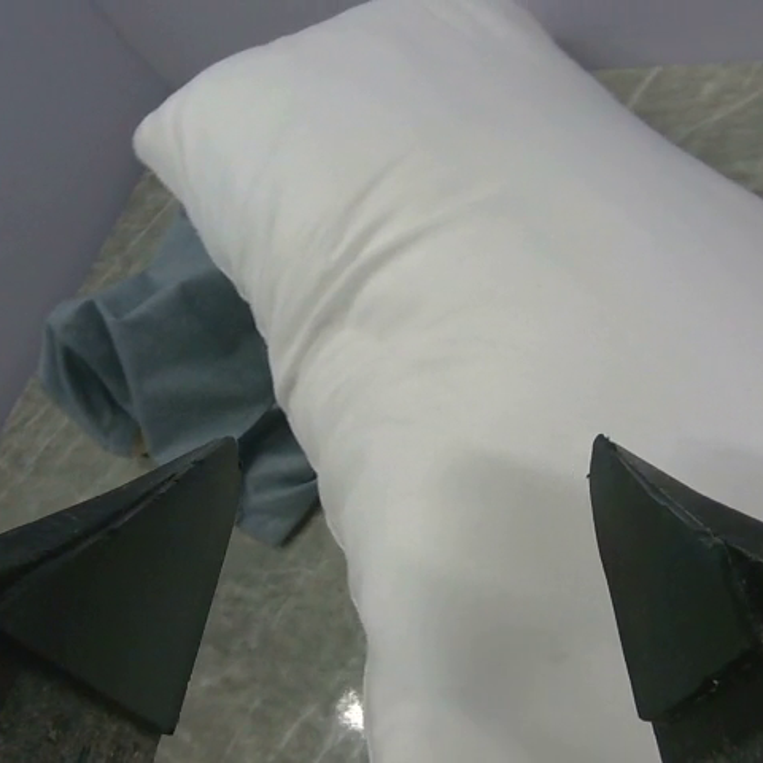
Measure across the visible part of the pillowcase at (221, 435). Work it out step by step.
Actual span ≈ 23.9 cm
Edges: (104, 289), (298, 531)
Apparent span = √((298 − 104)² + (531 − 289)²) = 310 px
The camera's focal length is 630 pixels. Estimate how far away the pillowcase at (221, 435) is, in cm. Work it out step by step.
Depth = focal length × actual span / apparent span = 630 × 23.9 / 310 = 48.6 cm
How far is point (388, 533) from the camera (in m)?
0.217
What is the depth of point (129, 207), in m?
0.803
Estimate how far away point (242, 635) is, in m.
0.489
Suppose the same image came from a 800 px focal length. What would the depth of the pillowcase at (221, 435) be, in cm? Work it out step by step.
Depth = focal length × actual span / apparent span = 800 × 23.9 / 310 = 61.7 cm
